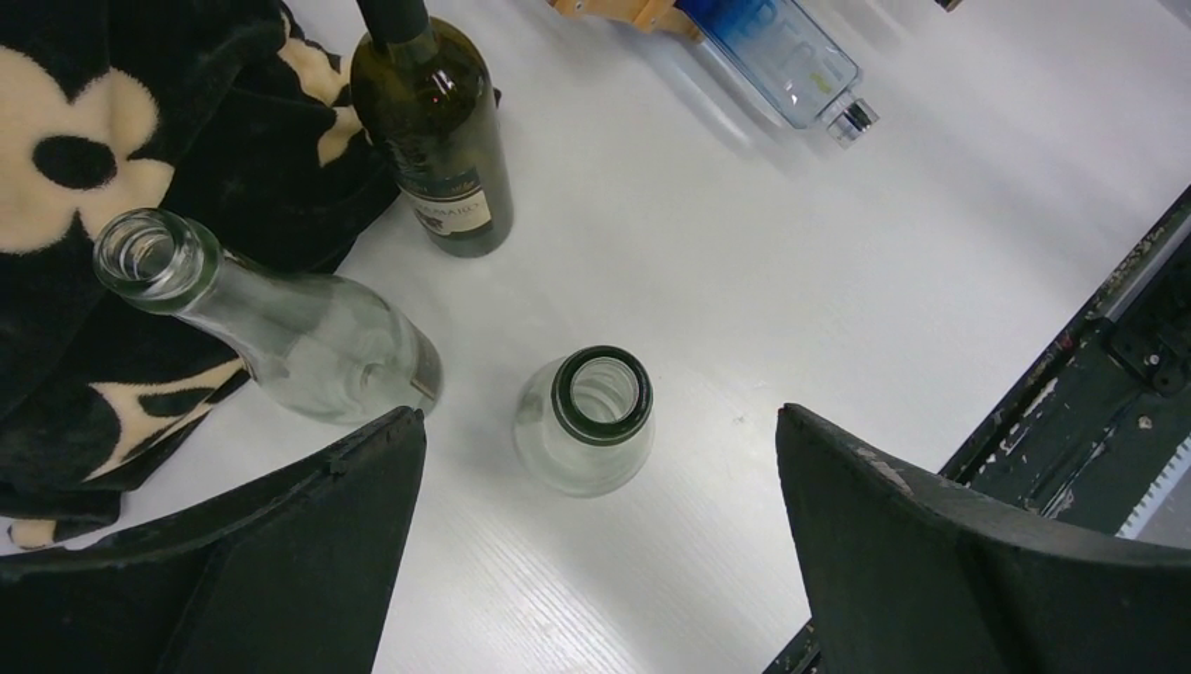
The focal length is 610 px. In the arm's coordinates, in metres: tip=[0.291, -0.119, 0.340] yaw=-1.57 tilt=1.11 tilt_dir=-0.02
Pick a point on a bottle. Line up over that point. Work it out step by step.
Bottle: at (423, 97)
Spot straight below the gripper: (594, 426)
Offset right in the picture ≈ -0.084 m
Offset up in the picture ≈ 0.171 m
Picture right, in the arm's axes = (cos(yaw), sin(yaw)) = (cos(-1.57), sin(-1.57)) = (0.001, -1.000)
Picture up, in the arm's axes = (-sin(yaw), cos(yaw)) = (1.000, 0.001)
Move = offset right × picture right + offset up × picture up = -0.084 × (0.001, -1.000) + 0.171 × (1.000, 0.001) = (0.171, 0.084) m
New position = tip + move = (0.291, -0.119) + (0.171, 0.084) = (0.462, -0.035) m
Length of the move = √(0.171² + 0.084²) = 0.191 m
Lined up already (within 0.02 m)? 0.191 ≥ 0.02, so no
